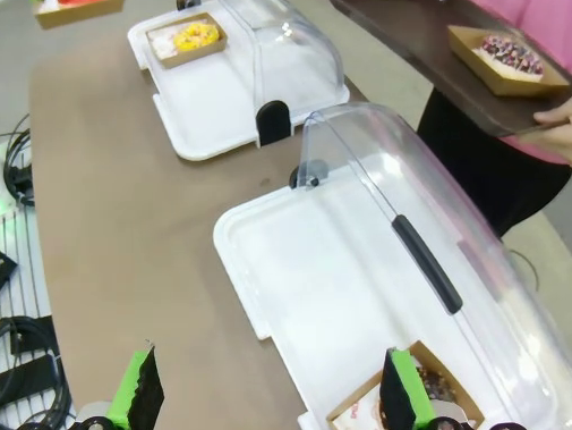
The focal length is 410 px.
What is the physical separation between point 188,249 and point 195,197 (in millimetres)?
84

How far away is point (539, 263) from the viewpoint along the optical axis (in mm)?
1533

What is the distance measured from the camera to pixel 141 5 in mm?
2572

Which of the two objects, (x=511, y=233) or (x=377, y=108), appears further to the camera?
(x=511, y=233)

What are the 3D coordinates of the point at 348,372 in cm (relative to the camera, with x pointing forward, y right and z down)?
(45.4, 7.5, 18.4)

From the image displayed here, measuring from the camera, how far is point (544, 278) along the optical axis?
1.495 m

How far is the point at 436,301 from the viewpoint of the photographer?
501 millimetres

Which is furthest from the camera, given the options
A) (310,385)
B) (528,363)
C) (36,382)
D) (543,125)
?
(36,382)

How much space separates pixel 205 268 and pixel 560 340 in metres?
0.427

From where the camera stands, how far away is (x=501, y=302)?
1.015ft

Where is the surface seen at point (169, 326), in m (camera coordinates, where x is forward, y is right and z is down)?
(0.487, -0.146, 0.139)

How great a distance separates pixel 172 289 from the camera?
1.686 ft

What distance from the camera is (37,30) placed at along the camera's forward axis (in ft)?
8.306

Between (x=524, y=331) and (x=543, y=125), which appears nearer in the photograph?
(x=524, y=331)

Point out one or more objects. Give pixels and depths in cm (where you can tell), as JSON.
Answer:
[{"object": "dark serving tray", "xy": [409, 22]}, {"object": "sprinkled donut", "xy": [511, 53], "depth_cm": 38.1}, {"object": "yellow donut", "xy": [196, 35], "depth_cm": 76.2}, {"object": "chocolate donut", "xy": [432, 387]}]

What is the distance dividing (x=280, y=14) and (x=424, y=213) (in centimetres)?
36.3

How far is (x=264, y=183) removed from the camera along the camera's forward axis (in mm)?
604

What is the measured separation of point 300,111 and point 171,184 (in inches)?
9.20
